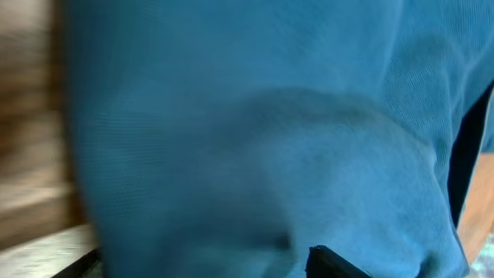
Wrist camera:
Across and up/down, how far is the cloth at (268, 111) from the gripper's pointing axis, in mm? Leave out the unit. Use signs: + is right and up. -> [20, 40]
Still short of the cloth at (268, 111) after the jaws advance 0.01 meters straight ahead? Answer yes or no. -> Yes.
